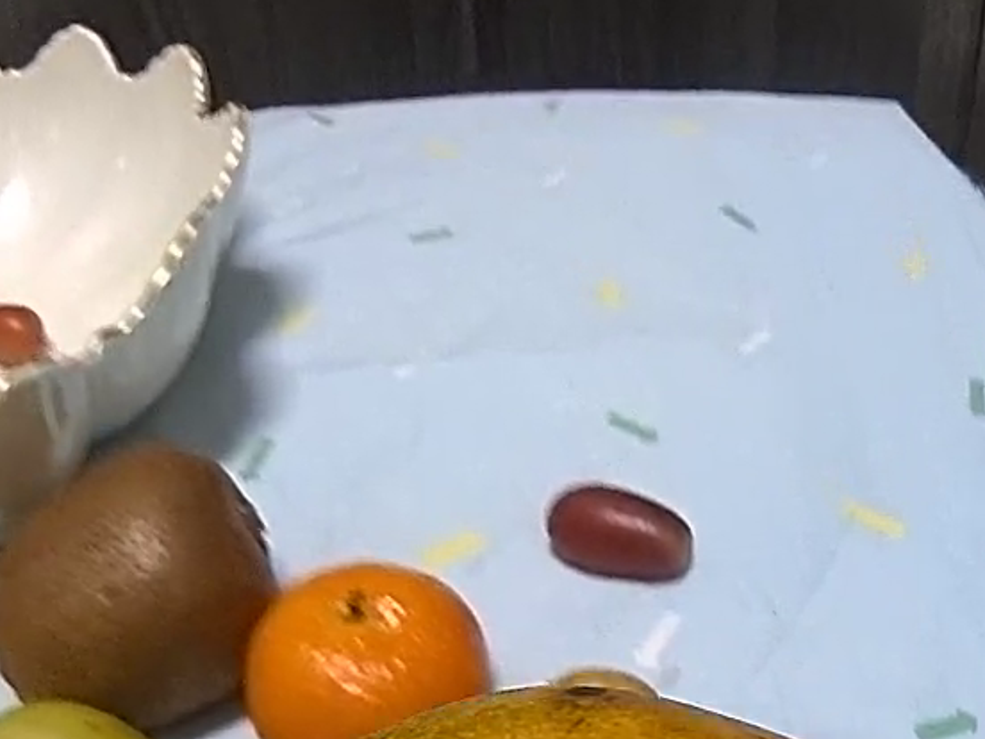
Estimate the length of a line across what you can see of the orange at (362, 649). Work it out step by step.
Real span ≈ 4.5 cm
Edges: (244, 700), (466, 605)
Span in the image = √((466 − 244)² + (700 − 605)²) = 241 px
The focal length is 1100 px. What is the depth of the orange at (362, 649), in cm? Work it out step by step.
Depth = focal length × real span / span in the image = 1100 × 4.5 / 241 = 20.5 cm
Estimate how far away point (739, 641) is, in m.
0.232
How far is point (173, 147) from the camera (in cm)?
31.9
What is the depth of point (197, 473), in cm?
21.4
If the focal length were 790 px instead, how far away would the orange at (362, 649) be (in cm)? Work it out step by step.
Depth = focal length × real span / span in the image = 790 × 4.5 / 241 = 14.8 cm
